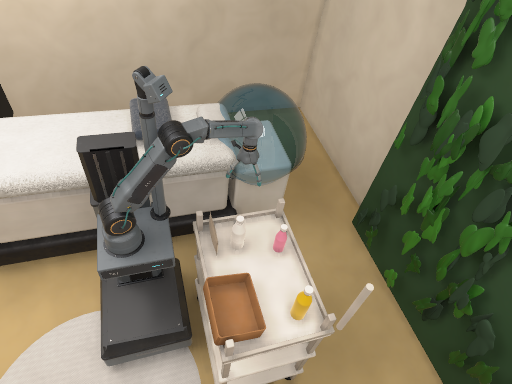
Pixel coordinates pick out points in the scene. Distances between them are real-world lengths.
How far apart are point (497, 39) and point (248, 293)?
59.52 inches

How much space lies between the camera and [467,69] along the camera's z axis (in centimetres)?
163.4

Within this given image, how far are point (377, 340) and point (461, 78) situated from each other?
162.1cm

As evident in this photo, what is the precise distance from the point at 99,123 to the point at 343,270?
1933mm

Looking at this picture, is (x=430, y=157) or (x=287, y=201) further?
(x=287, y=201)

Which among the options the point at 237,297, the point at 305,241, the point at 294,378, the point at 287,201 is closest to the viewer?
the point at 237,297

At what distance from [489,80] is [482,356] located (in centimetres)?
134.2

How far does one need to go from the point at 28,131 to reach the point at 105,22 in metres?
1.186

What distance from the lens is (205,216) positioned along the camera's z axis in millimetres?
2490

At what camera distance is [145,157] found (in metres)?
1.237

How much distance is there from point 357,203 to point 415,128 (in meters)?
1.194

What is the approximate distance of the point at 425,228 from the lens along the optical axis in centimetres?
193.8

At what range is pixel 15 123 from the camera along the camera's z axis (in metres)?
2.087

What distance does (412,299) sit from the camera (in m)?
2.231

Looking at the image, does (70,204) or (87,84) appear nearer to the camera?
(70,204)

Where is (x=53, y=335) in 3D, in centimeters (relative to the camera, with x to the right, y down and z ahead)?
(-118.2, 83.8, 205.8)

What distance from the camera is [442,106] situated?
1.800 meters

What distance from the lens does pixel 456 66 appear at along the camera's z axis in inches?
66.48

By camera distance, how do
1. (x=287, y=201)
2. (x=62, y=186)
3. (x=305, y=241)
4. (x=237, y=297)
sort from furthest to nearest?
1. (x=287, y=201)
2. (x=305, y=241)
3. (x=62, y=186)
4. (x=237, y=297)

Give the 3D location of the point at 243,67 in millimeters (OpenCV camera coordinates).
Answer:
(-119, -1186, 3358)

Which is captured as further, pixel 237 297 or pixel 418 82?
pixel 418 82

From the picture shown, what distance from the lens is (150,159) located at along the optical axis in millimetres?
1218

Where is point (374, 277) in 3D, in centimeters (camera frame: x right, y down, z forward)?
(86.4, 62.4, 257.2)
